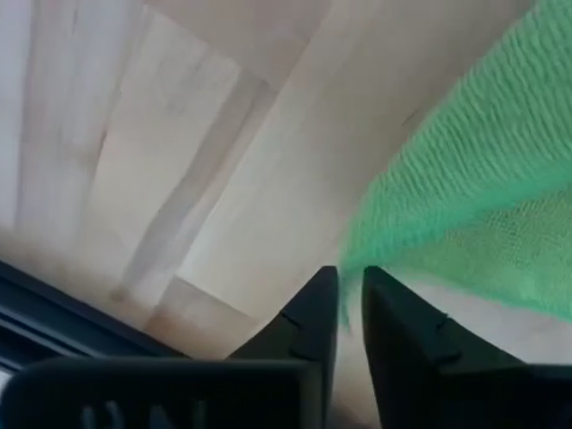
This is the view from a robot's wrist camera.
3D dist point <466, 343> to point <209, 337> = 17.4 centimetres
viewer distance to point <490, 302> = 14.8 centimetres
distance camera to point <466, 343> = 6.0 centimetres
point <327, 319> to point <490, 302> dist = 10.8 centimetres
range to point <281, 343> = 6.3 centimetres
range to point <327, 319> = 7.1 centimetres
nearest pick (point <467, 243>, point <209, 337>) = point <467, 243>
